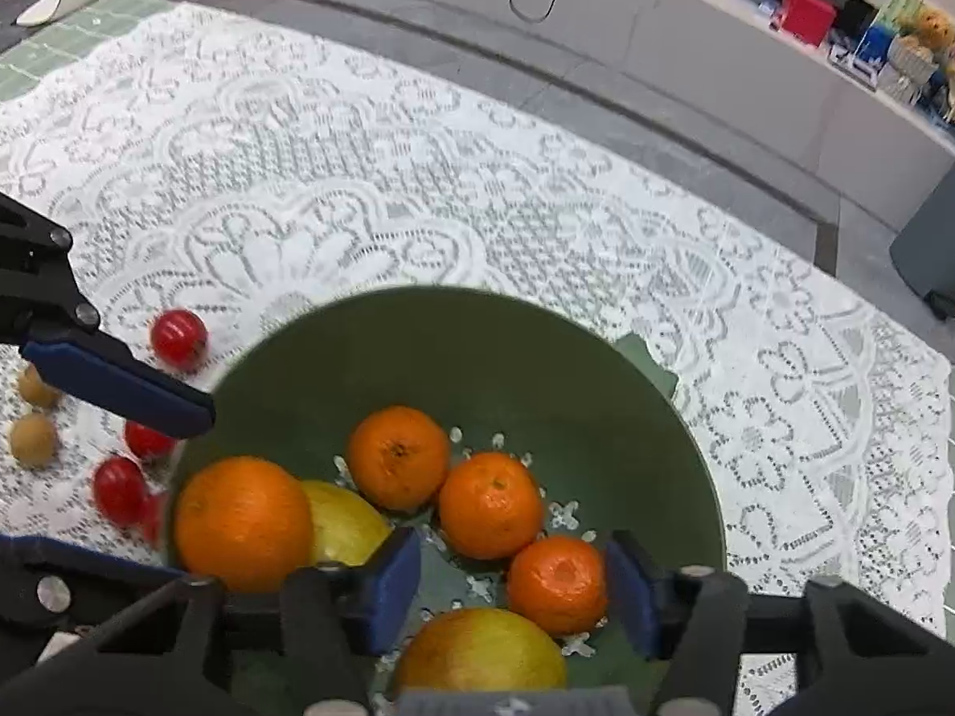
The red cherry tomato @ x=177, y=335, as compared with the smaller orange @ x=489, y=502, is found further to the left in the image.
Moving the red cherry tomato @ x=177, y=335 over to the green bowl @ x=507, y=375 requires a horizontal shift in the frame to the right.
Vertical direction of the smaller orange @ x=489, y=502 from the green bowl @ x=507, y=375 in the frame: down
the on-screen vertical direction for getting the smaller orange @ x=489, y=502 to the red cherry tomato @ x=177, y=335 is up
